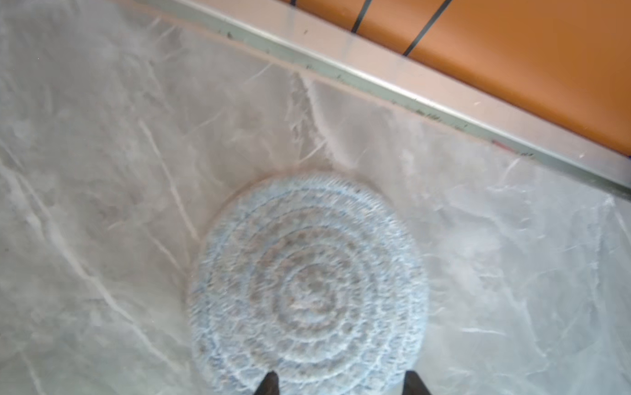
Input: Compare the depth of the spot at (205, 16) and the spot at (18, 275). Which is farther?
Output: The spot at (205, 16) is further away.
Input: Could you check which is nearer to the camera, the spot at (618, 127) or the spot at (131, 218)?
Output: The spot at (131, 218) sits closer.
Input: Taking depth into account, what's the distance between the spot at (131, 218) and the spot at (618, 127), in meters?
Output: Estimated: 0.30 m.
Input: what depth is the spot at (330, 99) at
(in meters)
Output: Maybe 0.16 m.
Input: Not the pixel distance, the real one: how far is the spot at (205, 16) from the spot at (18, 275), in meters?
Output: 0.13 m or so.
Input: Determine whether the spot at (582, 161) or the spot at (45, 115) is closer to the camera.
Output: The spot at (45, 115) is closest.
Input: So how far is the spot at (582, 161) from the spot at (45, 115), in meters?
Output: That's roughly 0.31 m.
